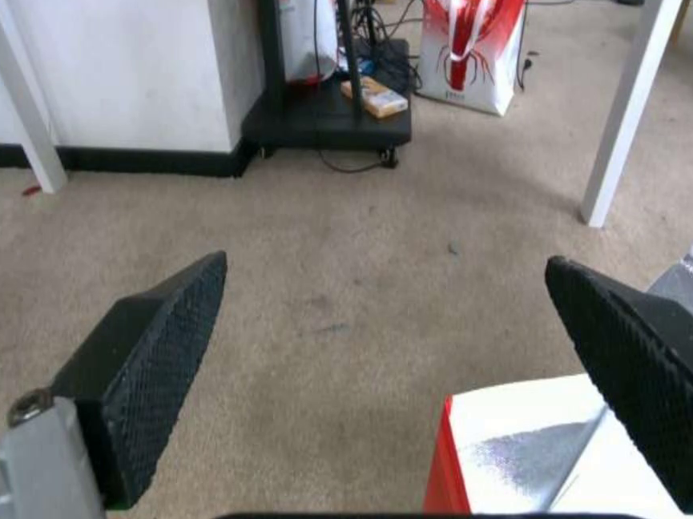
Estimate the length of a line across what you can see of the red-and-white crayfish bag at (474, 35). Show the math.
Real span ≈ 29.0 cm
Endpoints: (421, 31), (522, 40)
Apparent span = √((522 - 421)² + (40 - 31)²) = 101 px
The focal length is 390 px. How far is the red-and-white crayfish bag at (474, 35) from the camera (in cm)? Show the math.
Distance from the camera = focal length · real span / apparent span = 390 · 29.0 / 101 = 112.0 cm
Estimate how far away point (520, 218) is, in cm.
80.9
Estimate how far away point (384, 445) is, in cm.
48.1
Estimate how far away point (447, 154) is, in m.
0.99
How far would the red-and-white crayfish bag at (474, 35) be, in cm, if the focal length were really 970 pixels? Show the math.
Distance from the camera = focal length · real span / apparent span = 970 · 29.0 / 101 = 278.5 cm
